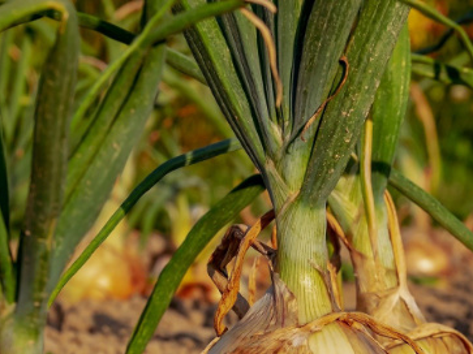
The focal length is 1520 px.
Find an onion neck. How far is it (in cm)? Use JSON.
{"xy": [304, 258], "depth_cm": 58.5}
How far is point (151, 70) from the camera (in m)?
0.507
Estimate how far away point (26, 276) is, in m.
0.501
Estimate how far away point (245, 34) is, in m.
0.561
